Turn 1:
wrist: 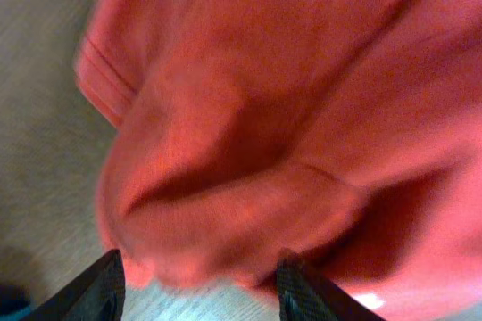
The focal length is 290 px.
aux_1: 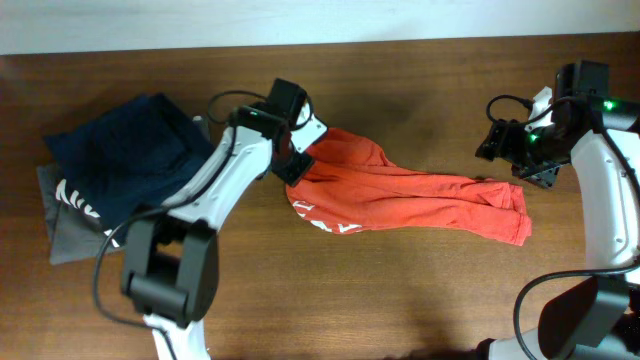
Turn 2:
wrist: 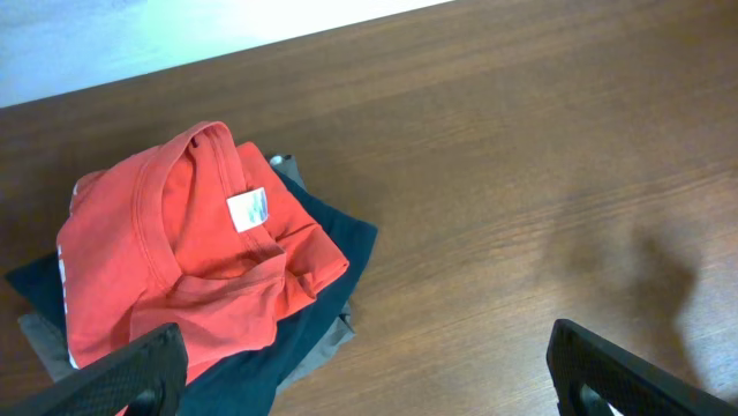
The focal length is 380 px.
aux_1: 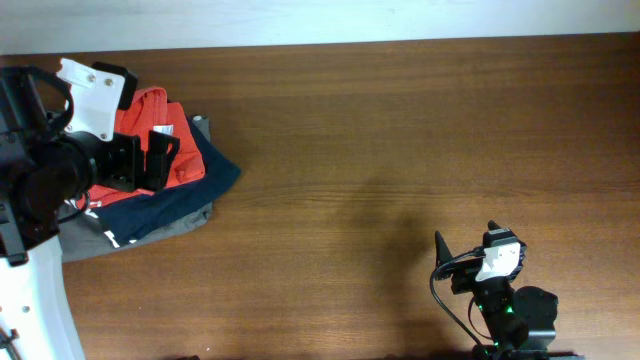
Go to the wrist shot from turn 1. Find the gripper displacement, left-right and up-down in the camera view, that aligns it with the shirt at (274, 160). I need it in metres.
0.037 m right / 0.008 m up
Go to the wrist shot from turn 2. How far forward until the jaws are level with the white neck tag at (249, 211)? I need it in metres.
Approx. 0.251 m
